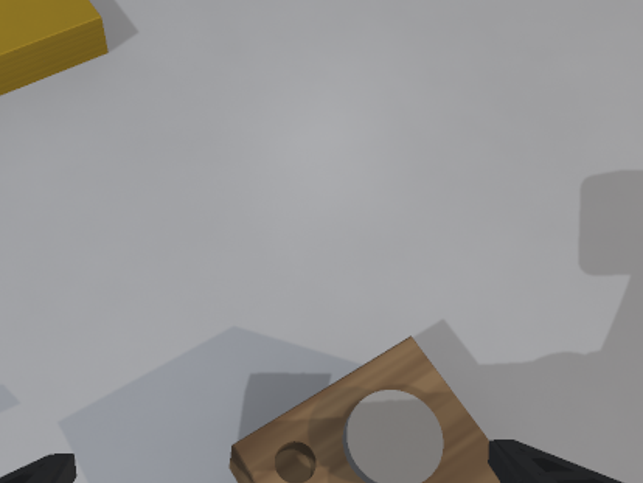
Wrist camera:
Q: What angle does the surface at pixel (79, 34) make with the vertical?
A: around 1°
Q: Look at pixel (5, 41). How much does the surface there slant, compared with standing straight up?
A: around 89°
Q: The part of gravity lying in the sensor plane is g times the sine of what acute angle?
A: around 31°
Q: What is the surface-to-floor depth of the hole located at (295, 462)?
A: around 1 cm
